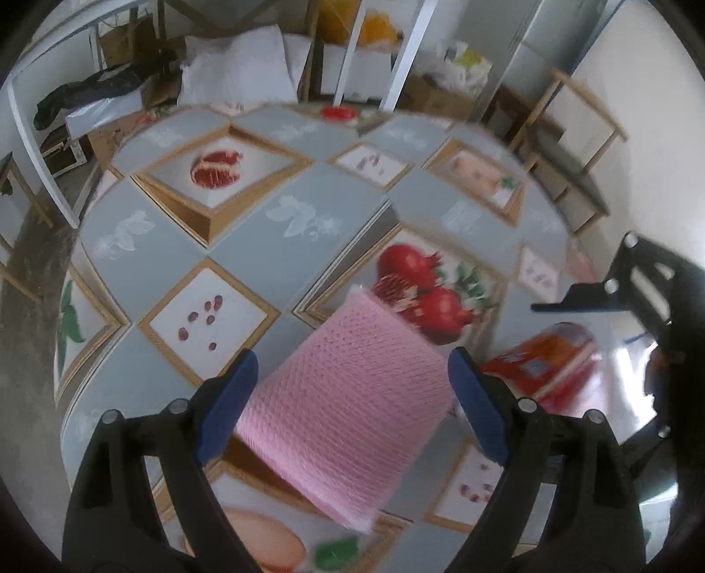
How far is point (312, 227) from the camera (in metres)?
0.199

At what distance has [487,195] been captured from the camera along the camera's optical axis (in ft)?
0.921

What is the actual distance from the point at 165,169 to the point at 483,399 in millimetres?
293

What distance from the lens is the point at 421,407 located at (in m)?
0.122

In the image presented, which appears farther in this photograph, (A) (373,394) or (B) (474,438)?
(B) (474,438)

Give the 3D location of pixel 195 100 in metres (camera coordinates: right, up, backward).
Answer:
(-0.530, 0.603, -0.638)

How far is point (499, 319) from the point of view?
197 mm

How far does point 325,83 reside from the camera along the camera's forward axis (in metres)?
1.074

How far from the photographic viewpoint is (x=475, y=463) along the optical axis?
0.136 m

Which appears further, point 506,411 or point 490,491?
point 490,491

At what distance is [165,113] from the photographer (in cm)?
24.1

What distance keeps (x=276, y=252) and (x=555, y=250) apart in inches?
12.42

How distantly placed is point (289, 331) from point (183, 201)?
14.3 cm

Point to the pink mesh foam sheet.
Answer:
(348,397)

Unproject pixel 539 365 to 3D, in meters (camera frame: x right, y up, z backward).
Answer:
(0.102, -0.046, -0.118)

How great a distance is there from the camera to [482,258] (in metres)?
0.225

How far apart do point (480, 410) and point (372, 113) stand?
37.8 cm

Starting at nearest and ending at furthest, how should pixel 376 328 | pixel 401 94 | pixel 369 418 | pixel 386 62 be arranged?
1. pixel 369 418
2. pixel 376 328
3. pixel 386 62
4. pixel 401 94
